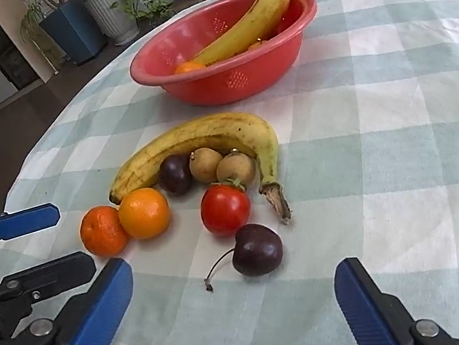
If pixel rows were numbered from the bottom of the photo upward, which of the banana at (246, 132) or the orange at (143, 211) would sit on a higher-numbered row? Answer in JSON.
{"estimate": "the banana"}
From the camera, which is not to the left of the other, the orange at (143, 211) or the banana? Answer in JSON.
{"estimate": "the banana"}
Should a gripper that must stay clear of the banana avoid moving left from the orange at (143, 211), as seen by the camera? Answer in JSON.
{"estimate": "no"}
